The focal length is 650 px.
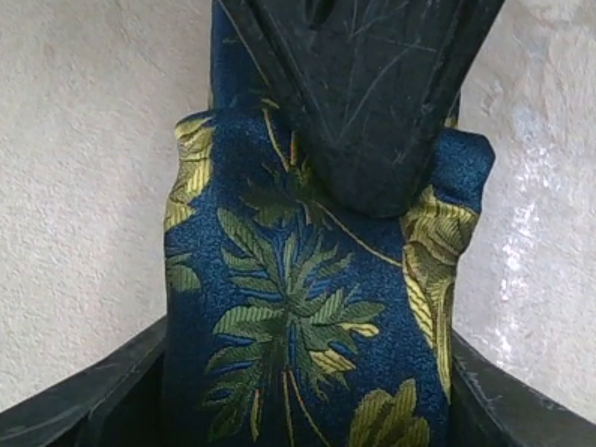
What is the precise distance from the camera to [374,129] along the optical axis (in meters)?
0.096

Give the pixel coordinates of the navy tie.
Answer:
(301, 335)

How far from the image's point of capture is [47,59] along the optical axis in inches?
6.55

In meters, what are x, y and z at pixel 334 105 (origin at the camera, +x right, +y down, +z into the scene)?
(0.005, -0.017, 0.096)

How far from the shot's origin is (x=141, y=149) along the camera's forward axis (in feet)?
0.536

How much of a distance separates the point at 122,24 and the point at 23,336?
0.081m

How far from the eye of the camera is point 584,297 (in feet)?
0.529

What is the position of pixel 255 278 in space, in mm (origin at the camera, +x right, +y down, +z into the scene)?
(-6, 8, 101)

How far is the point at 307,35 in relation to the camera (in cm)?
9.1

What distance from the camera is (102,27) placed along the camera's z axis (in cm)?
16.8

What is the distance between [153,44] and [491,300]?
0.108 m

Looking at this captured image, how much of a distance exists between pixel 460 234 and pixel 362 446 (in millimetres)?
37

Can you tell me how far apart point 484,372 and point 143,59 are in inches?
4.54

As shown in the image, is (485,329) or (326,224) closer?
(326,224)

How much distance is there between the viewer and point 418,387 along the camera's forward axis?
0.333 feet

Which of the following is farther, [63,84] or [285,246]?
[63,84]

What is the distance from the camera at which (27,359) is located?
155mm

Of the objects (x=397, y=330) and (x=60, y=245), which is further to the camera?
(x=60, y=245)
